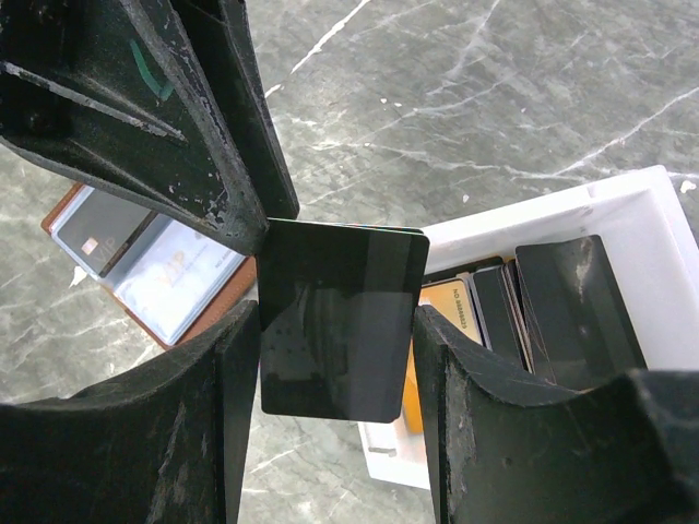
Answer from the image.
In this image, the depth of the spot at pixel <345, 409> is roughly 158 millimeters.
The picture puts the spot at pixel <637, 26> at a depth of 298 millimeters.
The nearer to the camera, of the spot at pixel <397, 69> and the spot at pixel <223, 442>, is the spot at pixel <223, 442>.
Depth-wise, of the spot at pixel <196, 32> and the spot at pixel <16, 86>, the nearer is the spot at pixel <16, 86>.
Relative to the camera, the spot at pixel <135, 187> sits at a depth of 124 millimeters.
